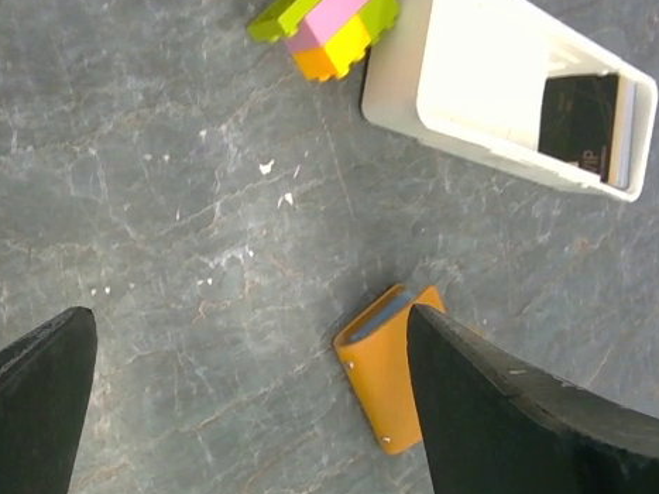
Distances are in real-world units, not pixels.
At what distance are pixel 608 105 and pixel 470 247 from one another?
0.154 meters

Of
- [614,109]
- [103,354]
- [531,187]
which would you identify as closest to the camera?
[103,354]

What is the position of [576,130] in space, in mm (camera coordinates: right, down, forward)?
(196, -94, 514)

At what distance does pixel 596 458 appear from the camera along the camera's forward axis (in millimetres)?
70

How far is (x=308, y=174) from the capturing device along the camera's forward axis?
0.384m

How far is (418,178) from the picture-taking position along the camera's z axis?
446 millimetres

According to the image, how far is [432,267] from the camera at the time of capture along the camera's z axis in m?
0.467

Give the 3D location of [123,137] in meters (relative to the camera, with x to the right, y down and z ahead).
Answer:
(-0.107, -0.057, 0.307)

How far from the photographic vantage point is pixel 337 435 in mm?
426

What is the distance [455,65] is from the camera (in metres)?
0.450

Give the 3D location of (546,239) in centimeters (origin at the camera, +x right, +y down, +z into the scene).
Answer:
(18.7, -0.7, 55.7)

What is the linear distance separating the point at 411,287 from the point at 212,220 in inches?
6.79

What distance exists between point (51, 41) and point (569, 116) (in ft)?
1.321

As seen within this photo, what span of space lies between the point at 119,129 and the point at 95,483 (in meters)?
0.190

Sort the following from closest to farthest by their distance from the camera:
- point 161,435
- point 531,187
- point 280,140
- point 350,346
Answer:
point 161,435 < point 280,140 < point 350,346 < point 531,187

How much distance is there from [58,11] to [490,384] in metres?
0.273

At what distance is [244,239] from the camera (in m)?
0.360

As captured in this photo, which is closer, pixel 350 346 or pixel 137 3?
pixel 137 3

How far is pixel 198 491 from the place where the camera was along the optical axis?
1.177 feet

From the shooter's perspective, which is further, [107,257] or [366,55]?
[366,55]

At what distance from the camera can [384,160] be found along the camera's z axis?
42.4 cm

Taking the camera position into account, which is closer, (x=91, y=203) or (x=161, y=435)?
(x=91, y=203)

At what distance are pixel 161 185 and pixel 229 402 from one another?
138 mm
